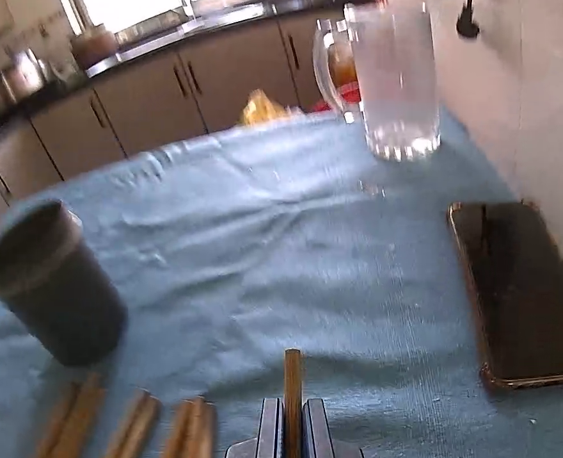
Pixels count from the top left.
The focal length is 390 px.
(1) Pixel (185, 440): less than 45 cm from camera? (Y/N)
Solution: Y
(2) Are the camera and pixel (158, 213) separated by more than 18 cm? (Y/N)
Solution: Y
(3) What's the depth to pixel (489, 69)? No need to be exact.
Solution: 51 cm.
(4) What is the depth value of pixel (480, 191)? No need to be exact.
Solution: Close to 32 cm.
